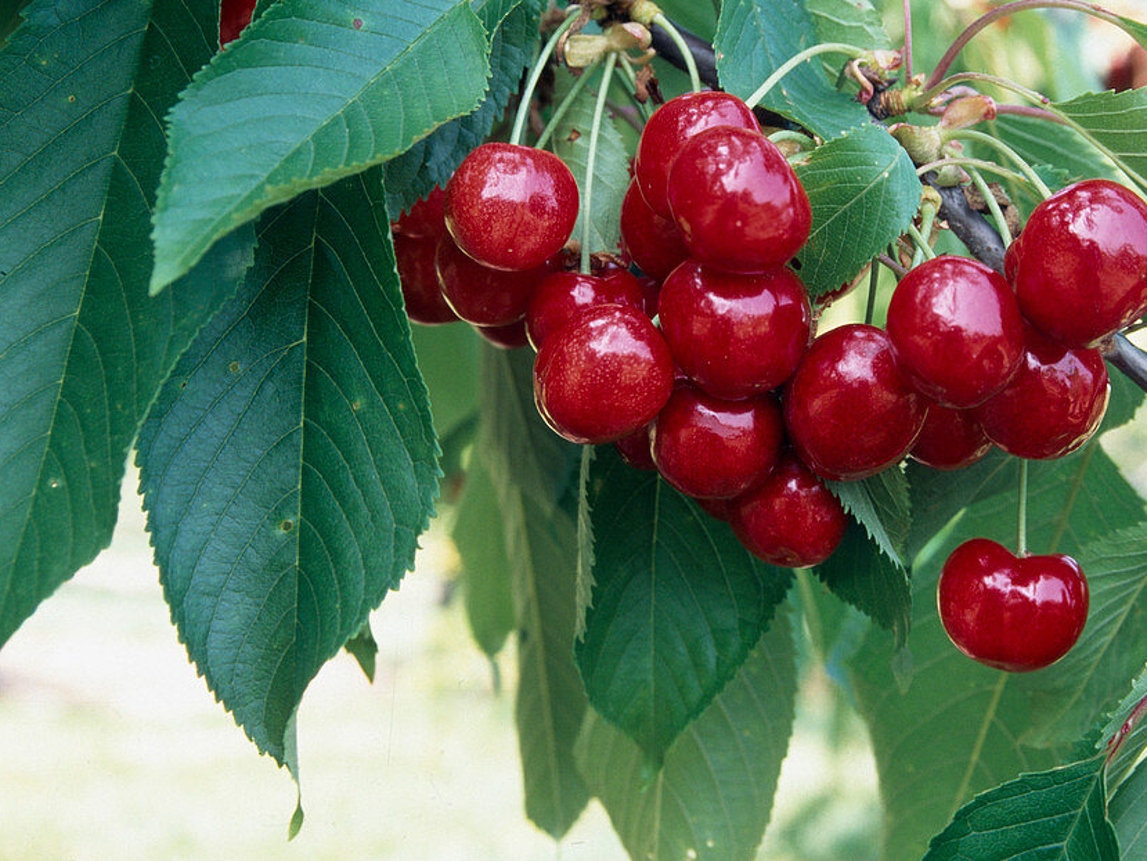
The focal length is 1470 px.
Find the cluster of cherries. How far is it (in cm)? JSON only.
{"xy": [769, 360], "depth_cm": 23.1}
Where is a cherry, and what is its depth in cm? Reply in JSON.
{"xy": [1088, 262], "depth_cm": 22.4}
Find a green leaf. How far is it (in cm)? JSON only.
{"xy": [289, 460], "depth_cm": 24.6}
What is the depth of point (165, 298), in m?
0.229
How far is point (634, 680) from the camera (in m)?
0.283
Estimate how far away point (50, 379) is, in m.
0.232
